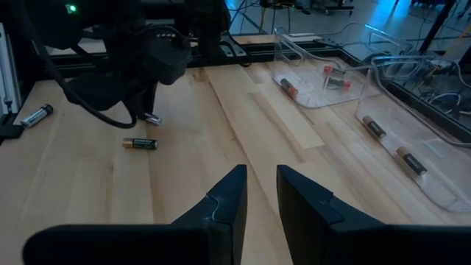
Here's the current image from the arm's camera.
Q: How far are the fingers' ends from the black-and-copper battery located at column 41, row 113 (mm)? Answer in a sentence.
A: The gap from the gripper tips to the black-and-copper battery located at column 41, row 113 is around 431 mm.
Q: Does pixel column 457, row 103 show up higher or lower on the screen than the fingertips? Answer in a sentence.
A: In the picture, pixel column 457, row 103 appears higher than the fingertips.
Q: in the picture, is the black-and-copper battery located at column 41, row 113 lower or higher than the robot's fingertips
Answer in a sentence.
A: The black-and-copper battery located at column 41, row 113 is higher in the picture.
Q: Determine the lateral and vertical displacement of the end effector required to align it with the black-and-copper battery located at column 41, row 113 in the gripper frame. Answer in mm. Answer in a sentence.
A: It's 329 mm left and 49 mm down in the gripper's frame.
